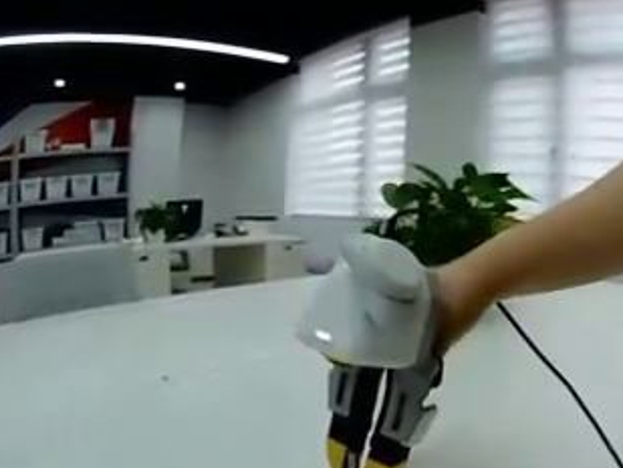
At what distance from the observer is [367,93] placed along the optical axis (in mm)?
3457

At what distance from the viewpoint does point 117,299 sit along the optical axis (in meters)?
1.09

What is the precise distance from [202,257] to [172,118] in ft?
9.20

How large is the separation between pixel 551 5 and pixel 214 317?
2645 mm

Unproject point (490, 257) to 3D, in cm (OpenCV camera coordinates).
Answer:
(12.3, 1.3, 27.6)

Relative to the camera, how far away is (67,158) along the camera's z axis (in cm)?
388.8

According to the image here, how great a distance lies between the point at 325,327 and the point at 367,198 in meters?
3.24

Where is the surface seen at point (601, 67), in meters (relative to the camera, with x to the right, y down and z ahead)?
(1.553, -1.054, 1.891)

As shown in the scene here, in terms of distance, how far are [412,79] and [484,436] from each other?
3.03 m

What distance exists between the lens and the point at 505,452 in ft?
1.19

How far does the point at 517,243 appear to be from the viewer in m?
0.27

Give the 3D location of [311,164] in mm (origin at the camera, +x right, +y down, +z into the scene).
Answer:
(-9, -665, 4041)

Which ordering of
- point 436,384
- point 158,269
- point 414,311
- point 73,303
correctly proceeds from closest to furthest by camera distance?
1. point 414,311
2. point 436,384
3. point 73,303
4. point 158,269

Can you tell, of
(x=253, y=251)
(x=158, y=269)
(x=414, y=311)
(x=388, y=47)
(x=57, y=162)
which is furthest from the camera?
(x=57, y=162)

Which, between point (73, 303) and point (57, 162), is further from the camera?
point (57, 162)

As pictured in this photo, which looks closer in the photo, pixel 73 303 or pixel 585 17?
pixel 73 303

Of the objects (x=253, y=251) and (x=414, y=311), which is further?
(x=253, y=251)

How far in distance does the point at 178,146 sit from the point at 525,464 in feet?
16.20

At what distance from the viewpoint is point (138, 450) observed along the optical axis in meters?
0.37

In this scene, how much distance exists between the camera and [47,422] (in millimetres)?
413

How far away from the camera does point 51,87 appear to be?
3.85m

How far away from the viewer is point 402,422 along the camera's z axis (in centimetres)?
26.3

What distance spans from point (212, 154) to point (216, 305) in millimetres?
4435
